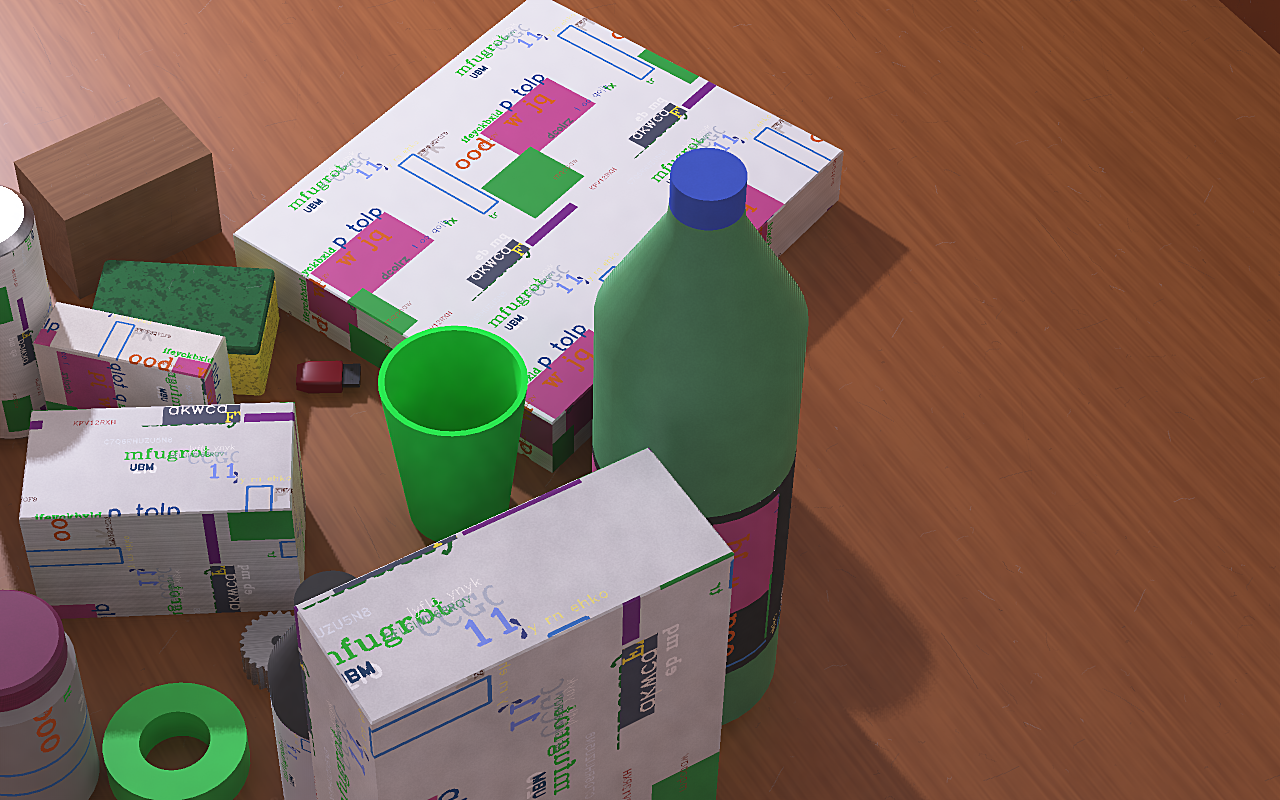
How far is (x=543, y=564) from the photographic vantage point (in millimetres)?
1044

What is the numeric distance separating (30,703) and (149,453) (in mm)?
157

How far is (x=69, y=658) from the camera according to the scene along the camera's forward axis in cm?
116.0

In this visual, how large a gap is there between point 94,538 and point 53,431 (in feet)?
0.192

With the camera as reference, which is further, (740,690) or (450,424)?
(450,424)

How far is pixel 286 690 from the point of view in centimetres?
112.4

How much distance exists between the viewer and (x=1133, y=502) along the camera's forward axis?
1.347 meters

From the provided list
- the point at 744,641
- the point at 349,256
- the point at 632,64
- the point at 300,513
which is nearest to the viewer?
the point at 744,641

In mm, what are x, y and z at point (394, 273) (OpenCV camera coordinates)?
(-126, -65, 1390)

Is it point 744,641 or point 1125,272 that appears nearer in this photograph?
point 744,641

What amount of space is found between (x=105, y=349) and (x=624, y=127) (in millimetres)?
326

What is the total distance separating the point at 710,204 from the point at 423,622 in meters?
0.194

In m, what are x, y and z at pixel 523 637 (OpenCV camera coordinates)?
(-0.044, 0.090, 1.020)

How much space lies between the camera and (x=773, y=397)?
1.094 m

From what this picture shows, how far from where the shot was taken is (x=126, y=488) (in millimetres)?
1241

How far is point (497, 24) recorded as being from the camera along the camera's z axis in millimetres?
1523

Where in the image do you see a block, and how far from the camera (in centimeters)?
[120,194], 139.6 centimeters

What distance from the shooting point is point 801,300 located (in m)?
1.104
